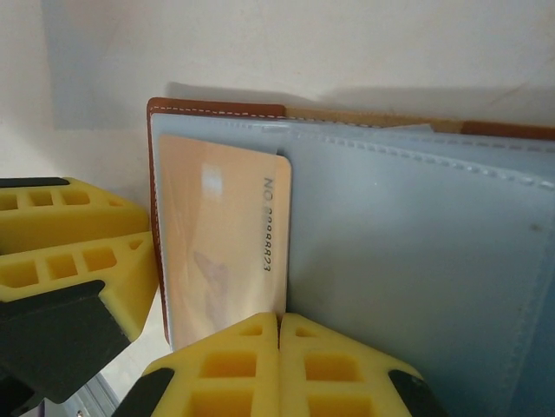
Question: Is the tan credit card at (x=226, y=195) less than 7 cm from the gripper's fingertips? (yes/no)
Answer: Yes

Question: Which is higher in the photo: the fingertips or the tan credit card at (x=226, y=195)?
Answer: The tan credit card at (x=226, y=195)

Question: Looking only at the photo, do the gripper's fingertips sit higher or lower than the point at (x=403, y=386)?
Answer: Higher

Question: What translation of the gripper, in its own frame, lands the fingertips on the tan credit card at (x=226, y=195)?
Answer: 1.5 cm left, 3.2 cm up and 1.9 cm forward

